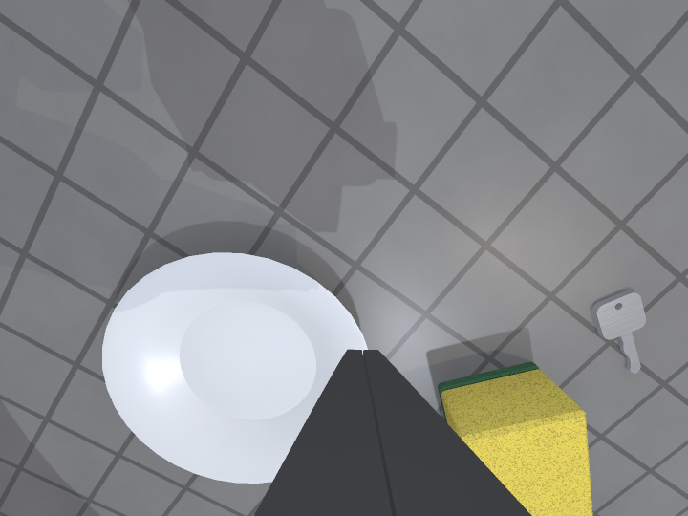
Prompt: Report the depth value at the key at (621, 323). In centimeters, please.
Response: 16 cm

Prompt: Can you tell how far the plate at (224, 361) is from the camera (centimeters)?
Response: 17 cm

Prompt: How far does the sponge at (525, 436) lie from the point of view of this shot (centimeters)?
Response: 14 cm

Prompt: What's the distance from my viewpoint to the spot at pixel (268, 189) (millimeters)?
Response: 148 mm

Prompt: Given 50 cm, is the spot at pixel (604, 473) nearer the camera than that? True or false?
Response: true

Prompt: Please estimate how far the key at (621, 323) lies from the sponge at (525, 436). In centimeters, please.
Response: 9 cm

